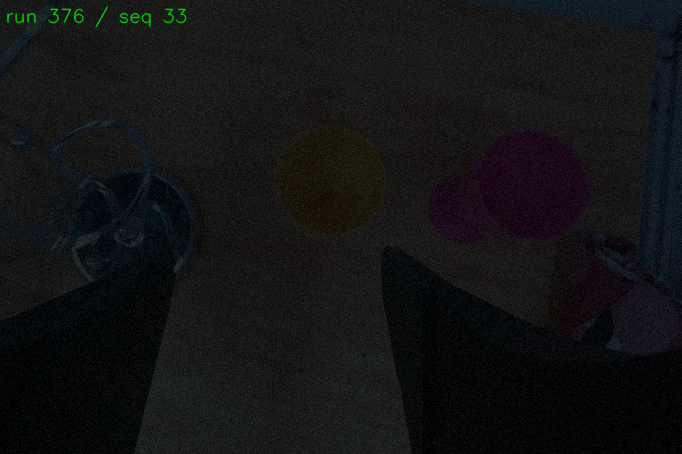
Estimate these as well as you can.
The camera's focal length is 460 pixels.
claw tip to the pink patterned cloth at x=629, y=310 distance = 39.9 cm
